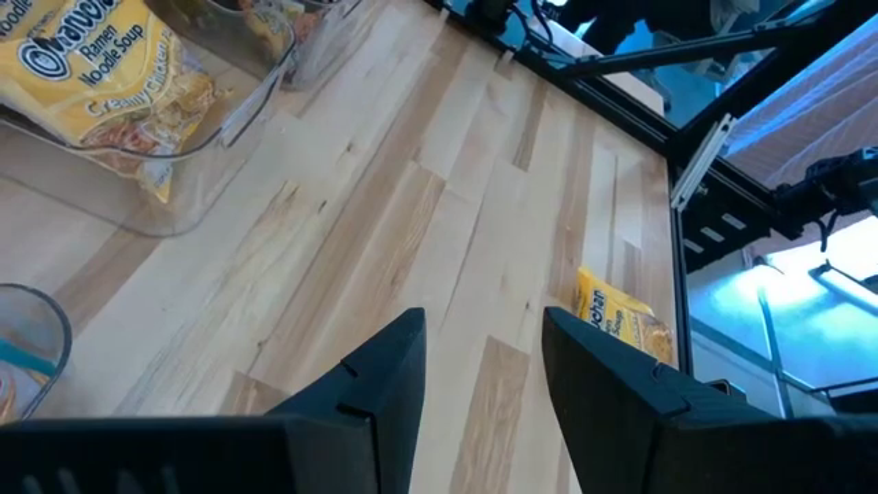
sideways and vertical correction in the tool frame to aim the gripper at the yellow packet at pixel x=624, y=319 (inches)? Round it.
right: 7; down: 6
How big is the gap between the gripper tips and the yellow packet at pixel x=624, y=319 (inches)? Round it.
15
